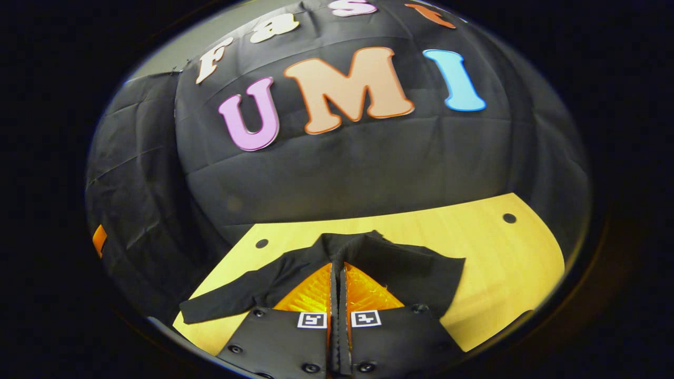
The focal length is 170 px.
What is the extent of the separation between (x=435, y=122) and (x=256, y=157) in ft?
2.023

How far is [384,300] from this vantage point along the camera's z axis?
79 mm

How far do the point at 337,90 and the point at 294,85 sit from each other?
13.7 centimetres

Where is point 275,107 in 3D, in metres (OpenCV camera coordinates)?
(-0.186, -0.361, 0.457)

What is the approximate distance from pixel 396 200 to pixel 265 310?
0.569 meters

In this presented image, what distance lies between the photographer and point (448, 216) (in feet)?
1.339

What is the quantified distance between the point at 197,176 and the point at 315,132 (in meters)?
0.677

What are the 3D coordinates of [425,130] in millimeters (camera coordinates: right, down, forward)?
(275, -252, 417)

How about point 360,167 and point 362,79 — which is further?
point 360,167

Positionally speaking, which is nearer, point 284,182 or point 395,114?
point 395,114

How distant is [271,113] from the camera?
0.471 m

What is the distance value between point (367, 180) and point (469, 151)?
1.226ft

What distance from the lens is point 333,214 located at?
2.130ft

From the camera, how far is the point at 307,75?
1.238 ft

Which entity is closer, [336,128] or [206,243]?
[336,128]

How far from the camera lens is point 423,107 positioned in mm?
377

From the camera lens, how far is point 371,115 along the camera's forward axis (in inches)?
16.86

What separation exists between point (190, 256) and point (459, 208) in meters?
1.098

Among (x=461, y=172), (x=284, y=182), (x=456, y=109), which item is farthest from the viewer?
(x=284, y=182)

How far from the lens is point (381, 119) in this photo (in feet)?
1.411

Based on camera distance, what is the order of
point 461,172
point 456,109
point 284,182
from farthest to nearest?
point 284,182 > point 461,172 > point 456,109

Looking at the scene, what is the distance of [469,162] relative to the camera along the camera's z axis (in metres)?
0.428

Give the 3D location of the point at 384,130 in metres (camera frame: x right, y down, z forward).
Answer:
(0.150, -0.249, 0.448)
